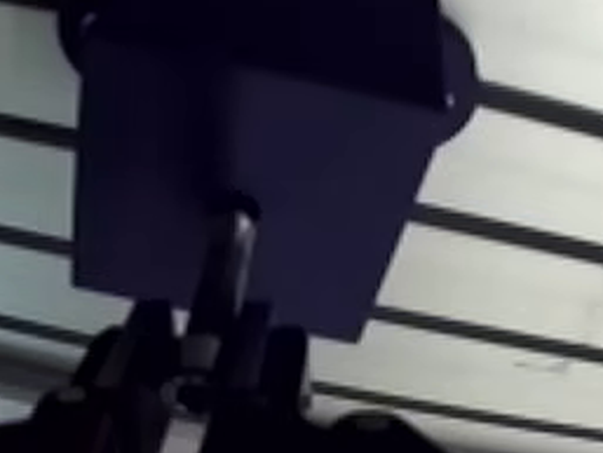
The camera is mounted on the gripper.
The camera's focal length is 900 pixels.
The picture puts point (148, 386) at a depth of 6.0 inches.
The camera is separated from point (385, 149) by 7.3 inches.
The camera sees point (578, 217) at a depth of 11.1 inches.
